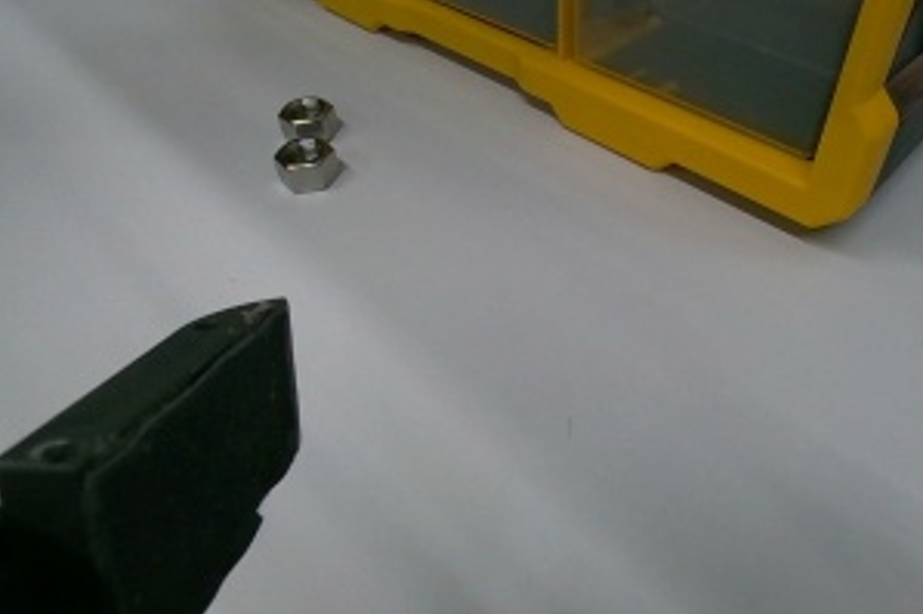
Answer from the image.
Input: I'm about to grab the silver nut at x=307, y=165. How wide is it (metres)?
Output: About 0.024 m
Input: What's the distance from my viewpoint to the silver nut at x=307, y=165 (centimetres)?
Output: About 25.4 cm
